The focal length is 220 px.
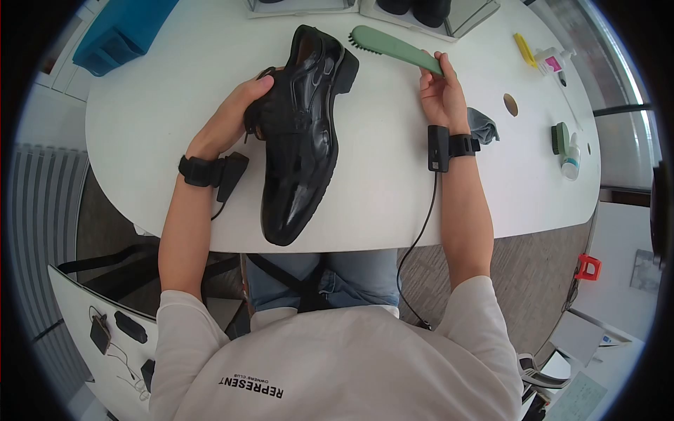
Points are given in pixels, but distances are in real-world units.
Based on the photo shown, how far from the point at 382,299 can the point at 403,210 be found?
0.249 meters

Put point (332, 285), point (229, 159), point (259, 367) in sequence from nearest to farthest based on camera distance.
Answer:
1. point (259, 367)
2. point (229, 159)
3. point (332, 285)

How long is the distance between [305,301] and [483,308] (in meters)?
0.318

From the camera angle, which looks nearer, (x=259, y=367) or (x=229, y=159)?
(x=259, y=367)

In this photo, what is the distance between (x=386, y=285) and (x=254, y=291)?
31.2cm

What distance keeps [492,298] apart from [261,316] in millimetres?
429

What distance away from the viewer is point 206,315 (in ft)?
0.834

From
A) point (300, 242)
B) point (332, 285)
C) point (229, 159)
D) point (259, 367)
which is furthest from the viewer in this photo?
point (332, 285)

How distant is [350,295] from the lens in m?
0.457

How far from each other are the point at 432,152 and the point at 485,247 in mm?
177

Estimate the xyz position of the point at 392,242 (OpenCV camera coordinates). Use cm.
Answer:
(8.9, 4.4, 34.5)

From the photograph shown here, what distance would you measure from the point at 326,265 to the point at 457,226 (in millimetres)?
311

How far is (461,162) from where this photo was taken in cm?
29.8

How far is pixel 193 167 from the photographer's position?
0.715 feet

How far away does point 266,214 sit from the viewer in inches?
9.47

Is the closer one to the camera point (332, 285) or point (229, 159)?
point (229, 159)

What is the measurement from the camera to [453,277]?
0.332 metres

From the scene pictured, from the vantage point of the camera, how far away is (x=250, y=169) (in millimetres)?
294

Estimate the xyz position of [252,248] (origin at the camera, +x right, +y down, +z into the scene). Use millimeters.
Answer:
(-132, 51, 314)

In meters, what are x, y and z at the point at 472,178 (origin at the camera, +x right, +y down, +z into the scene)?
(0.220, -0.061, 0.301)

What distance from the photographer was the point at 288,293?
0.437 m

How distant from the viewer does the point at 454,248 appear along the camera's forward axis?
1.027 feet
